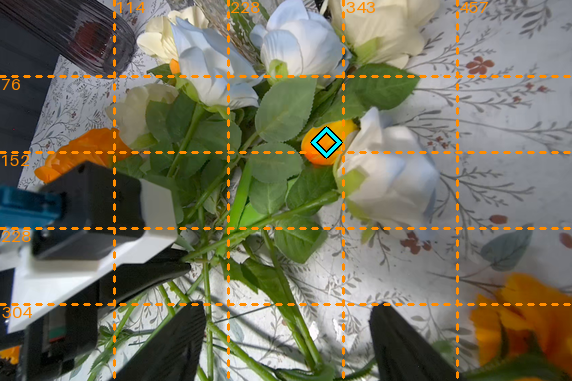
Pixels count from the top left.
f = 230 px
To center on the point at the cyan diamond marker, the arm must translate right.
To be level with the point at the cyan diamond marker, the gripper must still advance 104 mm.
